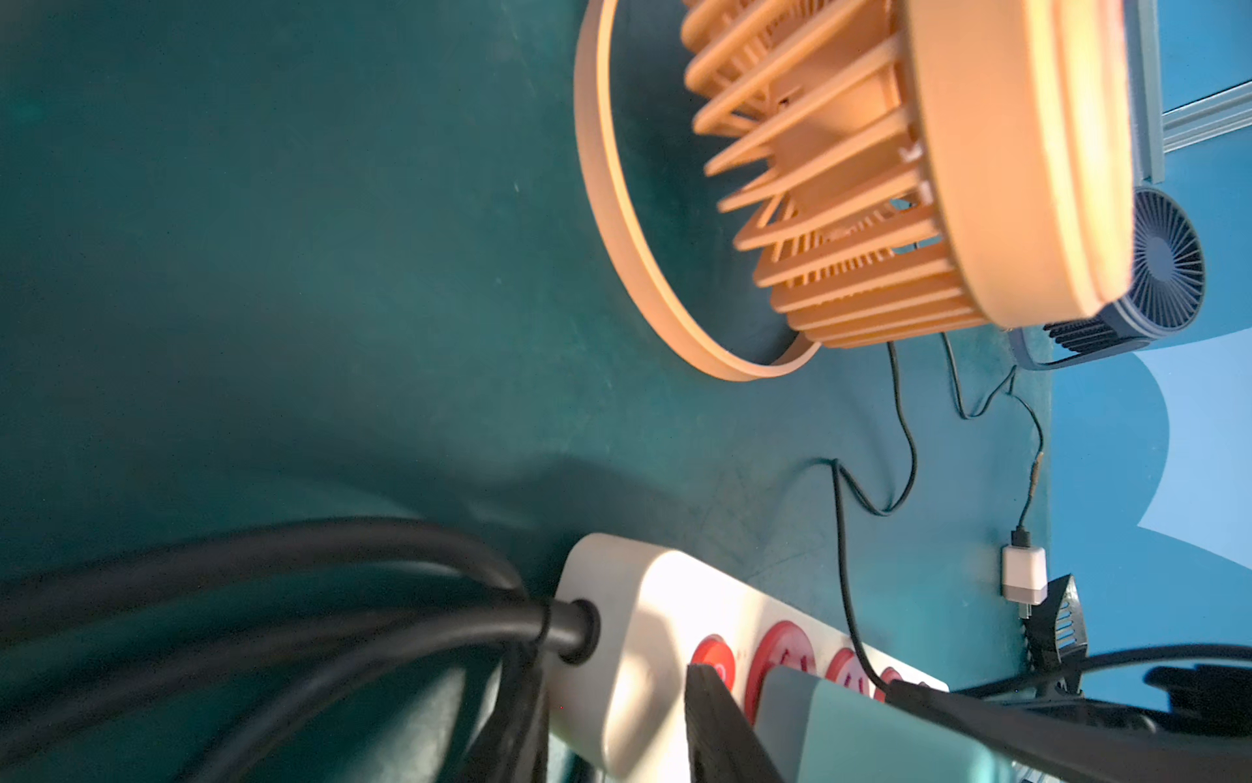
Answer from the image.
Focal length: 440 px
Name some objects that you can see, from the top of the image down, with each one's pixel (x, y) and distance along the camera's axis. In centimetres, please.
1. orange fan: [930, 167], 7.3 cm
2. white USB charger: [1024, 571], 38.4 cm
3. thin black cable: [559, 639], 8.7 cm
4. white power strip: [621, 710], 8.4 cm

